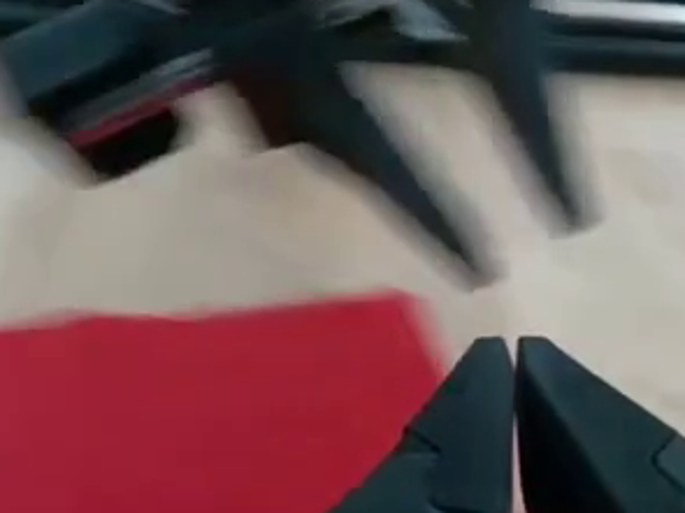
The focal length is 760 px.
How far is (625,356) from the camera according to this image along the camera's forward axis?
28.3 cm

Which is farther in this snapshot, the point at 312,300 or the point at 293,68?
the point at 312,300

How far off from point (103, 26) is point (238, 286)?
145mm

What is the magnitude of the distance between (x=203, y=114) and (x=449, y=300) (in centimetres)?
19.5

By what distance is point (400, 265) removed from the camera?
0.322 meters

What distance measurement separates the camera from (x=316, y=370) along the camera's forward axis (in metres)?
0.266

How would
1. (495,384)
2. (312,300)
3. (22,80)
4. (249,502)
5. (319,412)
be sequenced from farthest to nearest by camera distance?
(312,300) > (319,412) > (249,502) > (22,80) > (495,384)

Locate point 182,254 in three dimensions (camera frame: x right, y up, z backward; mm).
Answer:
(-64, 1, -318)

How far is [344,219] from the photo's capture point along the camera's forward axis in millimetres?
347

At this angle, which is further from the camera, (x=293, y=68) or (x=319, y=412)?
(x=319, y=412)

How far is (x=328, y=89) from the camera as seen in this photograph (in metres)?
0.174

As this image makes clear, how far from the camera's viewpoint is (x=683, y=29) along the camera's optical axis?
21.83 inches

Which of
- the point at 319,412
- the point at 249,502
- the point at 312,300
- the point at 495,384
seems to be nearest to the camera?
the point at 495,384

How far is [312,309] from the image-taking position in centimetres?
29.4

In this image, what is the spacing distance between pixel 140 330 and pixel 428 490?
228 mm

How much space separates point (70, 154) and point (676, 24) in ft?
1.691

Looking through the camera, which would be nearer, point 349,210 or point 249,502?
point 249,502

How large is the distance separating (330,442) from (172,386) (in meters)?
0.056

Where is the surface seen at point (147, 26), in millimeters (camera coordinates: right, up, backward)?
(-43, 51, -172)

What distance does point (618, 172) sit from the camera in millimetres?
406

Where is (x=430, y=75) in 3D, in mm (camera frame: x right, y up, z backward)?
(59, 120, -495)

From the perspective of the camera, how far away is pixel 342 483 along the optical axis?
227 millimetres

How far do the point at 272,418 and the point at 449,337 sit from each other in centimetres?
7.7
